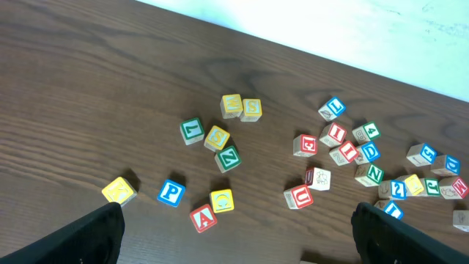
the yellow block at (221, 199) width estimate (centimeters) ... 2.9
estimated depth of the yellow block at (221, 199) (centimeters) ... 34.2
